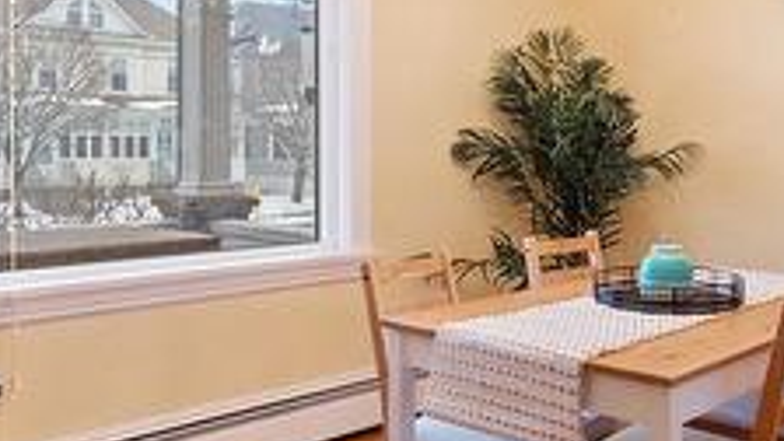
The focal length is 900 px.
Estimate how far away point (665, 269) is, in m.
2.45
